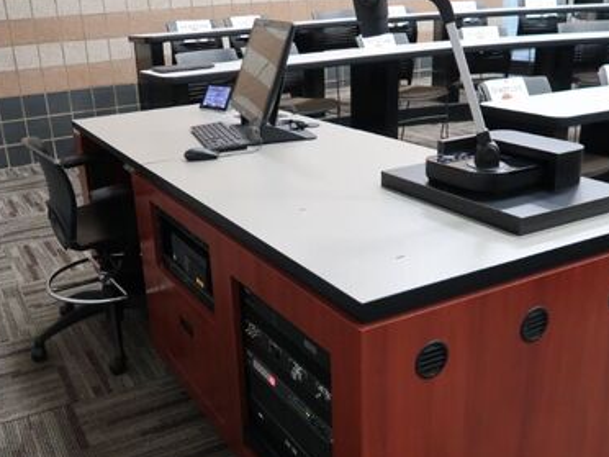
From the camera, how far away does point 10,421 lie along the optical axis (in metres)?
2.12

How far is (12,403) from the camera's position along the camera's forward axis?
7.28 ft

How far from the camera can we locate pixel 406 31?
6.11 metres

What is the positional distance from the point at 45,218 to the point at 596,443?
3366mm

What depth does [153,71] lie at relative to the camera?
3.90m

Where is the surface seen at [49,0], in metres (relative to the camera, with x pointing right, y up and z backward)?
(-1.94, 1.73, -5.27)

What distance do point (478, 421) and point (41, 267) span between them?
258 cm

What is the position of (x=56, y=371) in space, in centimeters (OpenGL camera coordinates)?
(-88, -50, -241)

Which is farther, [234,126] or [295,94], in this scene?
[295,94]

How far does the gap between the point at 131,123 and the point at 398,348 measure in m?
1.85

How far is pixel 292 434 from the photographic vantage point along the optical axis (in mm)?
1512

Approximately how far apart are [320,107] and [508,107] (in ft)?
5.67

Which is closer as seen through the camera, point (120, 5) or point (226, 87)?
point (226, 87)

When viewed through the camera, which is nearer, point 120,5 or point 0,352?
point 0,352

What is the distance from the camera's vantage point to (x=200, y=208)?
1627 mm

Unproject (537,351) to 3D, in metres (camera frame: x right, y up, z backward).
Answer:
(0.43, -0.23, -1.31)

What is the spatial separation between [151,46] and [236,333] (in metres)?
3.63

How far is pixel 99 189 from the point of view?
9.28 ft

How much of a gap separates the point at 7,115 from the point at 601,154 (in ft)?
13.5

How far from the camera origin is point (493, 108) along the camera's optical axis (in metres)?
2.93

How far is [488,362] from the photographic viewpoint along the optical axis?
1.25 m

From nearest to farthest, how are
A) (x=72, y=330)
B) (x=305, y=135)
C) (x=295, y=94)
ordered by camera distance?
(x=305, y=135), (x=72, y=330), (x=295, y=94)

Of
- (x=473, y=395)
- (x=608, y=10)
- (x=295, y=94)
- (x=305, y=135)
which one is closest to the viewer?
(x=473, y=395)
